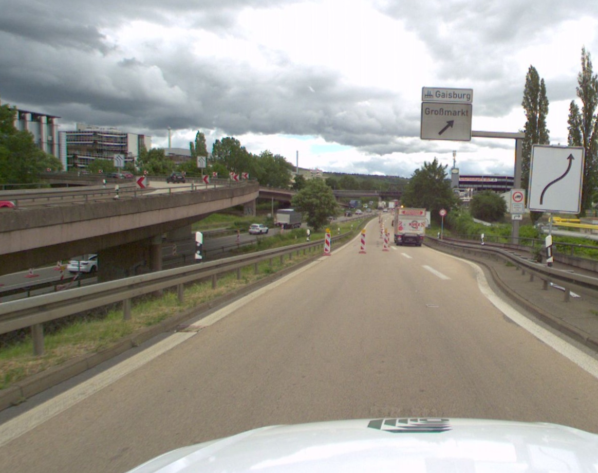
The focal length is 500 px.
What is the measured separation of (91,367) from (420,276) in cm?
1153

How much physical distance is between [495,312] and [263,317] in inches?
167

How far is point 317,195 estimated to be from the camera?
231 ft

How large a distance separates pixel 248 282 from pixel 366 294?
3.56 metres

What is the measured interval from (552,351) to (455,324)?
6.95 ft

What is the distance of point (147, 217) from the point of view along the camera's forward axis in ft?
76.4

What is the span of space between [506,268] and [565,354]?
12619 mm

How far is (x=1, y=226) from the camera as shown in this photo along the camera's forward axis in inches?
638

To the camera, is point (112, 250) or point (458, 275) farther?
point (112, 250)

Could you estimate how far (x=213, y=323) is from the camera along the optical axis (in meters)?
8.63

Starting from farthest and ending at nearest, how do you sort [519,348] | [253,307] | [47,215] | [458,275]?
[47,215], [458,275], [253,307], [519,348]

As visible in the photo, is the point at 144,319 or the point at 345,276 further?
the point at 345,276

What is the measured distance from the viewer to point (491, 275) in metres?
16.0

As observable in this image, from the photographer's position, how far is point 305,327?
26.5 feet

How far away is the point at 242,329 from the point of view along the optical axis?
315 inches

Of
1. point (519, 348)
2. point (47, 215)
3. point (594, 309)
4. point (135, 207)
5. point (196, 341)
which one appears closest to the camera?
point (519, 348)

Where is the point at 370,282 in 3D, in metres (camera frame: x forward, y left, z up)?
(14.35, -2.17, -1.32)

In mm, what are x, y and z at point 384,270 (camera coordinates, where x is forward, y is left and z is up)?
(18117, -3227, -1254)

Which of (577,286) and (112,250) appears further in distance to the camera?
(112,250)

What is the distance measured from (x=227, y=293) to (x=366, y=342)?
5.20 m

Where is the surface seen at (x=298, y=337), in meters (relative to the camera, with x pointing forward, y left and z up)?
(7.40, -0.07, -1.44)

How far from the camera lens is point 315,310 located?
9.61 metres

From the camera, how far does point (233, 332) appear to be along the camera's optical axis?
7.80 meters
